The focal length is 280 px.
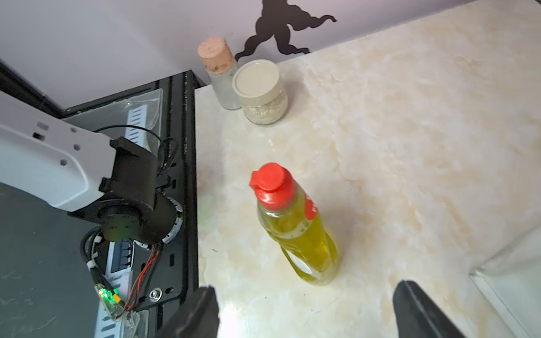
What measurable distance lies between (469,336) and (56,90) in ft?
2.565

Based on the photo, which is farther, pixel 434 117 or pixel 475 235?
pixel 434 117

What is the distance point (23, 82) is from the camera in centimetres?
57.6

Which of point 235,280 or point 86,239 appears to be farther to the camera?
point 86,239

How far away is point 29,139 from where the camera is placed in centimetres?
25.6

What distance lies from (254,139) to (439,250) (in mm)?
312

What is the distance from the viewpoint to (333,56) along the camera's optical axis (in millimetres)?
525

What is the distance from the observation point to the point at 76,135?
0.291 metres

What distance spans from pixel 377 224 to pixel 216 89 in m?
0.332

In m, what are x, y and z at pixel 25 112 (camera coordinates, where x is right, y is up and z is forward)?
(-0.204, 0.047, 0.261)

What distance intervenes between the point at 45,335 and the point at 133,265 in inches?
4.75

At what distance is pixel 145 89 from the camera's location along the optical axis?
0.613 metres

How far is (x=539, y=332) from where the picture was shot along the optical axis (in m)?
0.250

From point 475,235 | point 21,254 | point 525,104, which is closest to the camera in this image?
point 475,235

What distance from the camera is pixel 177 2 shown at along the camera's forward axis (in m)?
0.499

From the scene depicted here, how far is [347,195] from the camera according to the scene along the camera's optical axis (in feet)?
1.279

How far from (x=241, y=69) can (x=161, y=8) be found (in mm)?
189

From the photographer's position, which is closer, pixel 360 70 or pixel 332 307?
pixel 332 307

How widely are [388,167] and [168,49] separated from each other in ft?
1.534

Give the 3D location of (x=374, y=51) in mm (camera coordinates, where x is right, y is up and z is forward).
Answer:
(203, 214, 503)

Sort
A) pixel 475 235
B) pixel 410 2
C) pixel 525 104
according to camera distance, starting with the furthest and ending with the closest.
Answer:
pixel 410 2, pixel 525 104, pixel 475 235

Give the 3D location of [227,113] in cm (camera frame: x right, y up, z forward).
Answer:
(-7.6, 9.9, 52.3)

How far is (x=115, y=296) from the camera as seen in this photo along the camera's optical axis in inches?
15.72
